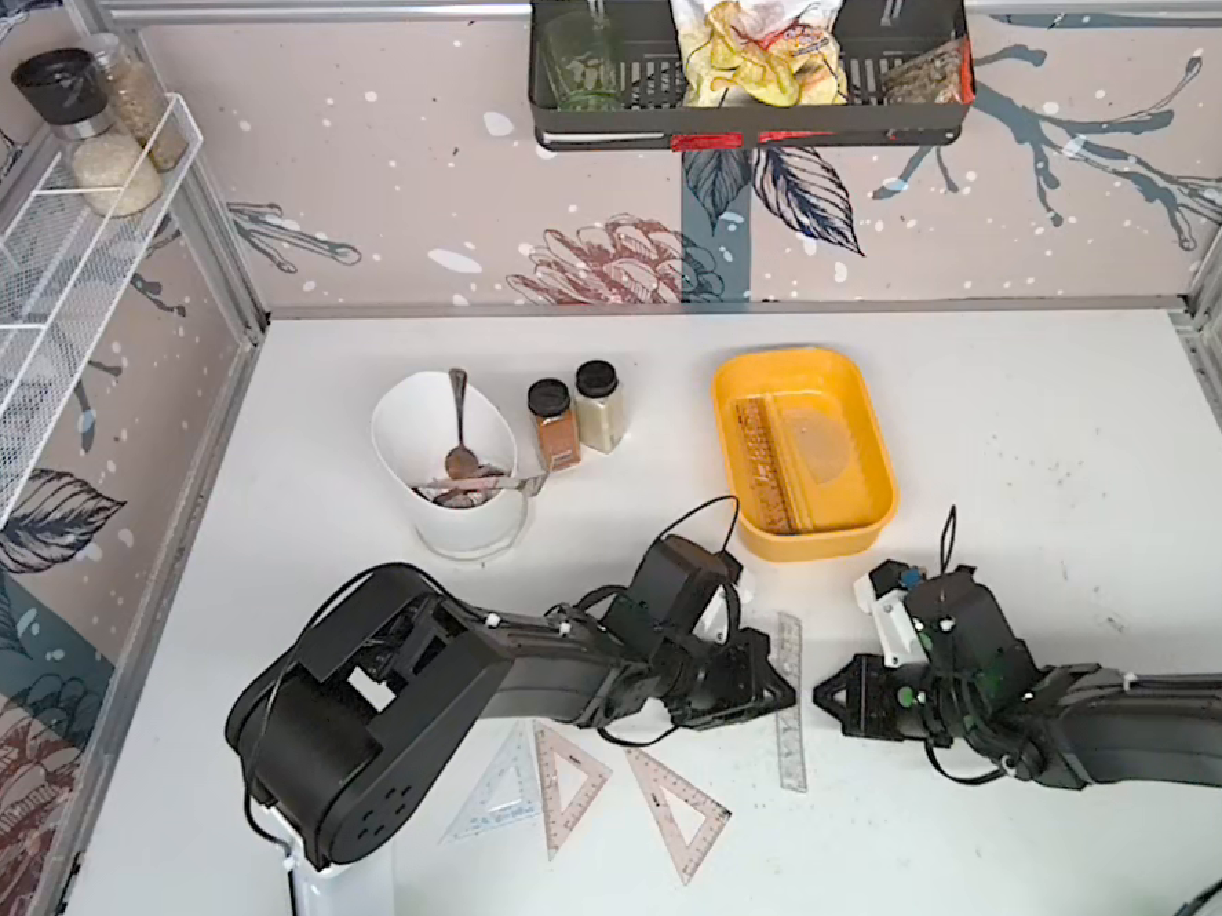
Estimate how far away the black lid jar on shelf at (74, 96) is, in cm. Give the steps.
True size ≈ 8.4 cm
Endpoints: (40, 53), (108, 138)
Size in pixels = √((108 - 40)² + (138 - 53)²) = 109 px
Focal length ≈ 1000 px
Distance from the camera = focal length · true size / size in pixels = 1000 · 8.4 / 109 = 77.1 cm
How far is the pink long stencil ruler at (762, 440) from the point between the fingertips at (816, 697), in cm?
29.4
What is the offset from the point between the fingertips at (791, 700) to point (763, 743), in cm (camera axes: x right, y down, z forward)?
-2.6, 3.4, -1.3
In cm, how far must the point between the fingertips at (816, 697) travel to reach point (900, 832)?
12.9
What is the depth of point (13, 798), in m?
0.841
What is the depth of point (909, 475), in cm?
110.9
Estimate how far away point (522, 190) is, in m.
1.162
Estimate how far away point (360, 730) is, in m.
0.498
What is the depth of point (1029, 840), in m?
0.836
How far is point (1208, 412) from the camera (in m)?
1.129
